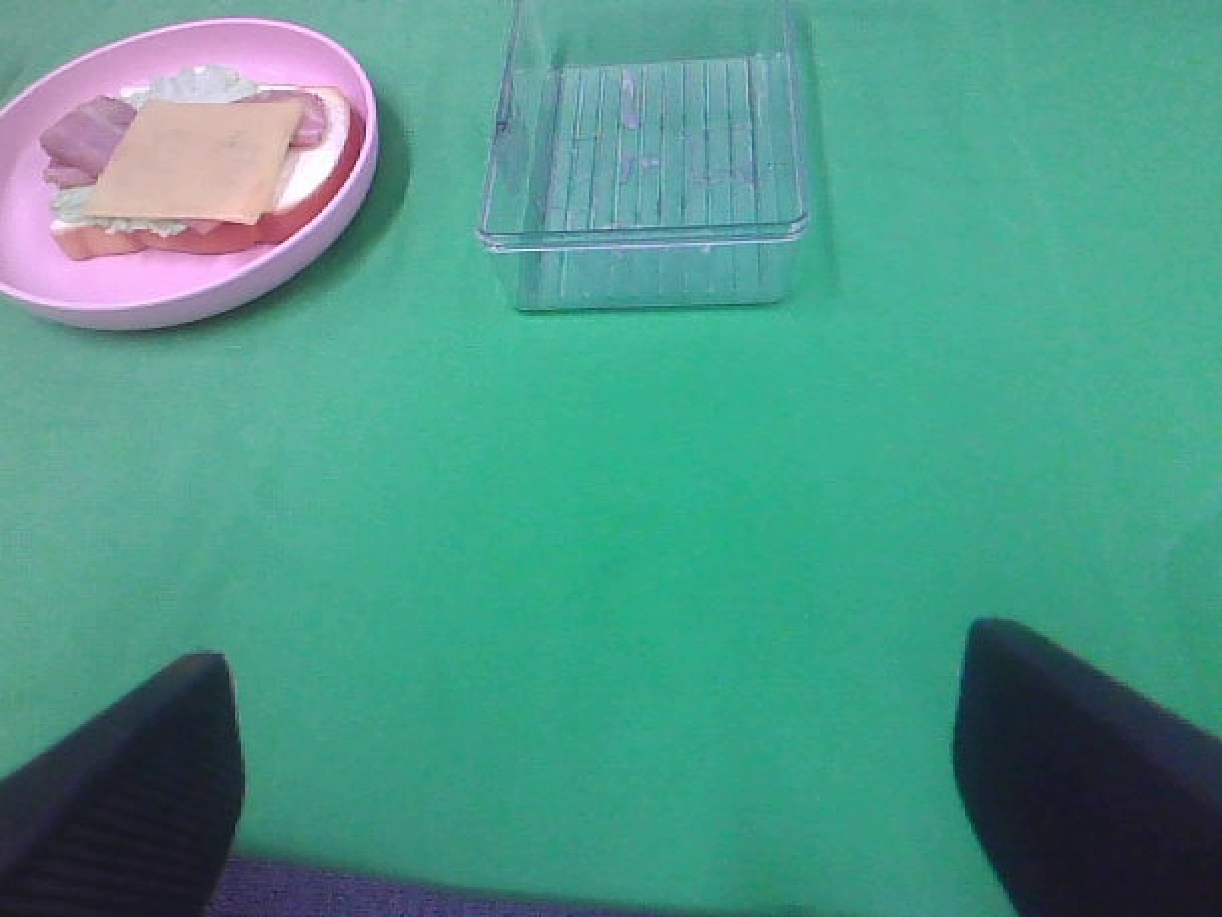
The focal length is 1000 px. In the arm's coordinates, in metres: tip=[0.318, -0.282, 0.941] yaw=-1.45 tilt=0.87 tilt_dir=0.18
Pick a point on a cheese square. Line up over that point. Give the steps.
Cheese square: pixel (187, 159)
Spot straight below the gripper: (607, 887)
Error right in the image ≈ -0.193 m
Error up in the image ≈ 0.319 m
Image right, in the arm's axes = (cos(yaw), sin(yaw)) = (cos(-1.45), sin(-1.45)) = (0.121, -0.993)
Image up, in the arm's axes = (-sin(yaw), cos(yaw)) = (0.993, 0.121)
Move = error right × image right + error up × image up = -0.193 × (0.121, -0.993) + 0.319 × (0.993, 0.121) = (0.293, 0.230) m
New position = tip + move = (0.318, -0.282) + (0.293, 0.230) = (0.611, -0.052) m
Distance to move = √(0.293² + 0.230²) = 0.372 m
Lined up before moving (within 0.02 m)? 0.372 ≥ 0.02, so no
